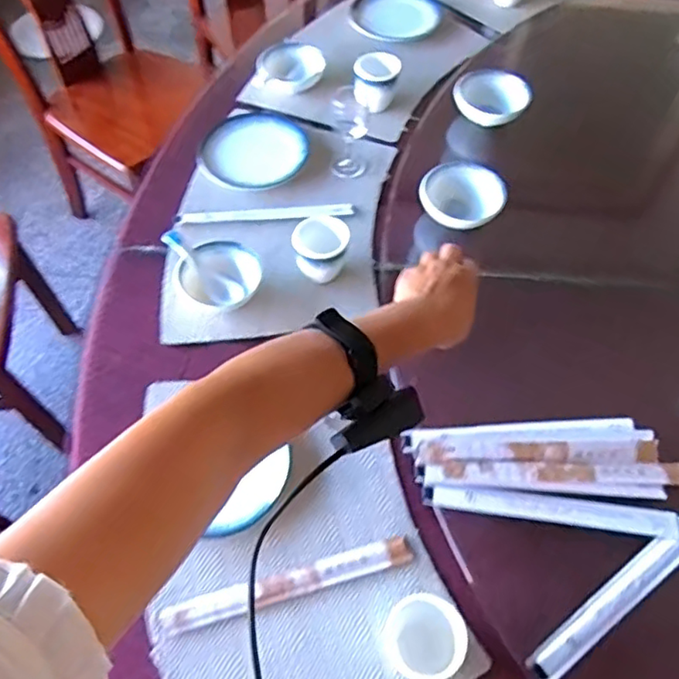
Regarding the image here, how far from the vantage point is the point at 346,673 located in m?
0.62

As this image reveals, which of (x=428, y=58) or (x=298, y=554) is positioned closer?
(x=298, y=554)

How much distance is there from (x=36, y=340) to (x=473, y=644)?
1.42m

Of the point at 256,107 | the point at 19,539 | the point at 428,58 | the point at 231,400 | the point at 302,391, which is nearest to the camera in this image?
the point at 19,539

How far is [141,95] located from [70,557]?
1.86 meters

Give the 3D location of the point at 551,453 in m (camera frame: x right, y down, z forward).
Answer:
(0.236, 0.127, 0.689)

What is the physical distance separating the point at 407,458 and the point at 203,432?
0.40 m

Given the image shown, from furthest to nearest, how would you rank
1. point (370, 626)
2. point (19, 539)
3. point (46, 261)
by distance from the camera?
point (46, 261) → point (370, 626) → point (19, 539)

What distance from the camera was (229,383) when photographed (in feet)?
1.20

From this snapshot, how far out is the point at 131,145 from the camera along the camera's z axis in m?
1.78

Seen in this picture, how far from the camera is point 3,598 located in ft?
0.75

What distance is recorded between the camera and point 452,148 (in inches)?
41.08

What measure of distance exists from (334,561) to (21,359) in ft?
4.24

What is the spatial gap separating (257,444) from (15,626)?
18.0cm

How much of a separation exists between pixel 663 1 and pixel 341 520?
1278mm

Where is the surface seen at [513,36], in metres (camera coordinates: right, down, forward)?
(0.365, -0.634, 1.283)

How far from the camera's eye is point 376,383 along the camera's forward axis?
0.45m

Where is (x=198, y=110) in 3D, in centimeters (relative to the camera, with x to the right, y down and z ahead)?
(-26.2, -42.4, 112.2)

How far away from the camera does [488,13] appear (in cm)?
131.7

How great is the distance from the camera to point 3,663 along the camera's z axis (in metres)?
0.22

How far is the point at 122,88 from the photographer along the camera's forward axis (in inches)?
71.53

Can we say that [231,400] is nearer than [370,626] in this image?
Yes

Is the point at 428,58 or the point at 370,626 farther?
the point at 428,58
